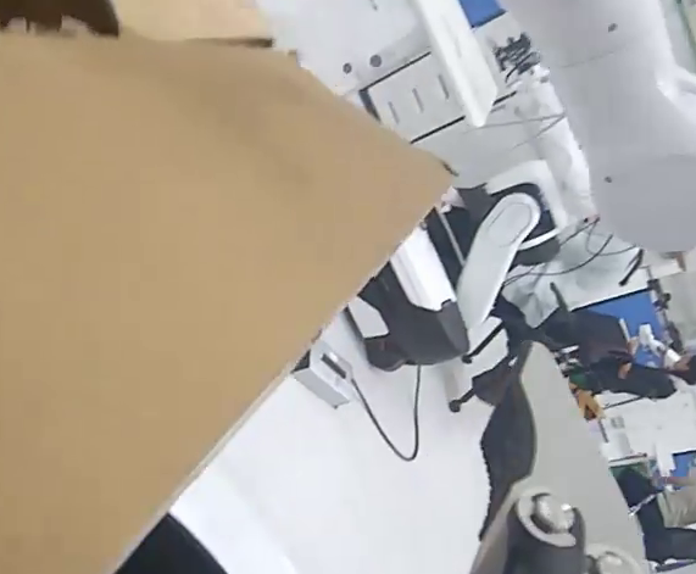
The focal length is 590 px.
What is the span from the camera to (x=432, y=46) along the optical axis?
1589 mm

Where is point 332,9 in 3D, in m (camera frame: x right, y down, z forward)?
(-0.090, -1.506, 3.266)

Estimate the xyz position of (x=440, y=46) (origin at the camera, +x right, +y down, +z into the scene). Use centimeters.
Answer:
(23.0, -61.3, 159.0)

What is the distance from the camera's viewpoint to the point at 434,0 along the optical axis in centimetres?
176.3

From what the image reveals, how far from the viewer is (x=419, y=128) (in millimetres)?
3204

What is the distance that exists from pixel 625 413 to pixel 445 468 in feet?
13.228

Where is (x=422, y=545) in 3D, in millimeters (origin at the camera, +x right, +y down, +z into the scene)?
(246, 850, 1941)

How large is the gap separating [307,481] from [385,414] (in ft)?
1.911

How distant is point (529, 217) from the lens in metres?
1.993

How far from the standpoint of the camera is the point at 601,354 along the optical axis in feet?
10.116

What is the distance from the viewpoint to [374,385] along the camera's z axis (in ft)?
6.738

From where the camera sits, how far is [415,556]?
1.877 meters

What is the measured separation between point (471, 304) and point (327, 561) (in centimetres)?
104.3

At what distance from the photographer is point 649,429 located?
5.736 metres

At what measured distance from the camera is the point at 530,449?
10.4 centimetres
